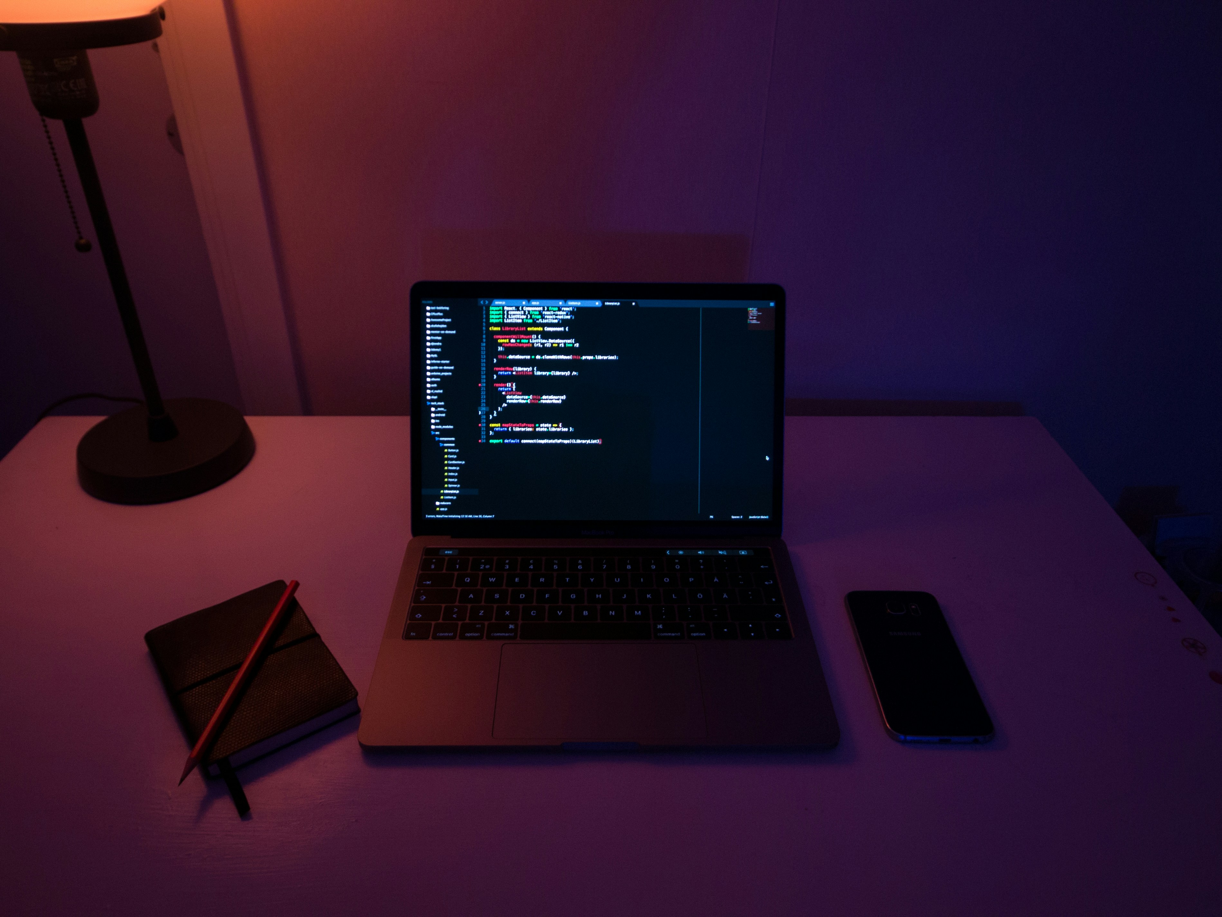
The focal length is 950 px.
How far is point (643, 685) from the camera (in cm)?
62.7
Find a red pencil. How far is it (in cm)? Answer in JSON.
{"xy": [237, 682], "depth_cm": 60.5}
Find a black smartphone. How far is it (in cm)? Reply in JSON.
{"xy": [917, 669], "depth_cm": 64.8}
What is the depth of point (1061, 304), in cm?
88.9
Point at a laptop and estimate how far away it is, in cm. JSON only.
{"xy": [598, 524], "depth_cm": 73.7}
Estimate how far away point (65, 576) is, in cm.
70.9
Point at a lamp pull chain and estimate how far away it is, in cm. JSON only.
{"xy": [64, 185], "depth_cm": 71.0}
